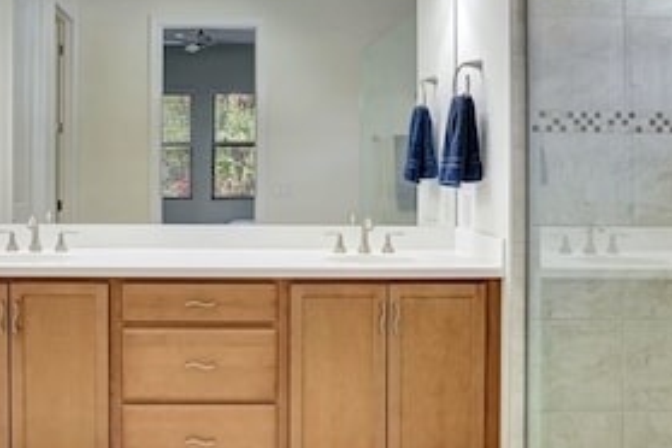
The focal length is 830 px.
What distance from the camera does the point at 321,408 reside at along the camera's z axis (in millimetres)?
2829

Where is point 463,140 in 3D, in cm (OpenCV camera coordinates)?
(44, -30, 301)

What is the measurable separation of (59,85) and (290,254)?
1.15 m

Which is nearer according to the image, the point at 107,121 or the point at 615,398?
the point at 615,398

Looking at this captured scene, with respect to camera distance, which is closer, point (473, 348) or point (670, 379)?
point (670, 379)

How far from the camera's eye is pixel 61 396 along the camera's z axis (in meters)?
2.71

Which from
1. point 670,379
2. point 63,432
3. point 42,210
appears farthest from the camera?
point 42,210

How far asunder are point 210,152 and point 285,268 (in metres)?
0.75

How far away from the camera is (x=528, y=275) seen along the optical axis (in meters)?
2.84

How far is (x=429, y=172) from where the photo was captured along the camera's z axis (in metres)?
3.29

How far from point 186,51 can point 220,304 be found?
111 centimetres

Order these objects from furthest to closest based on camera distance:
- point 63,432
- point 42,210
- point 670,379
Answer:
point 42,210
point 63,432
point 670,379

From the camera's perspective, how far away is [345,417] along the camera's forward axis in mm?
2842

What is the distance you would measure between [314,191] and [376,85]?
492mm

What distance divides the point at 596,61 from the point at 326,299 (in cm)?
111

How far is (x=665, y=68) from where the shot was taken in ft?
6.99

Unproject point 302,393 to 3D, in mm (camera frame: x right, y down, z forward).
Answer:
(-122, 560, 2818)

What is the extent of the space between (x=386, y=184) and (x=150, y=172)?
3.10 ft

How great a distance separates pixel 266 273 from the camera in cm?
277

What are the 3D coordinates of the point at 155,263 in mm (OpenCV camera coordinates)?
(-617, 134, 2787)

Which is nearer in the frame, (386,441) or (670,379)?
(670,379)

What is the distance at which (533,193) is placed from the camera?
2.79 m

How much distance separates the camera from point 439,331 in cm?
287
